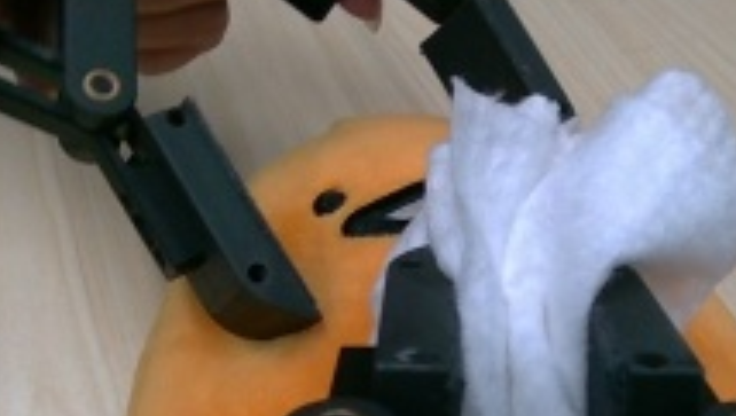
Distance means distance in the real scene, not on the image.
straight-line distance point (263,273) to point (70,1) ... 5.4 centimeters.
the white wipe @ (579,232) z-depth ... 9.0 centimeters.
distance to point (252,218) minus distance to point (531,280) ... 3.1 centimeters.
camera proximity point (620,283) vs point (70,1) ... Point (620,283).
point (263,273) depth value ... 10.5 centimeters.
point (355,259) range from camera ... 11.3 centimeters.
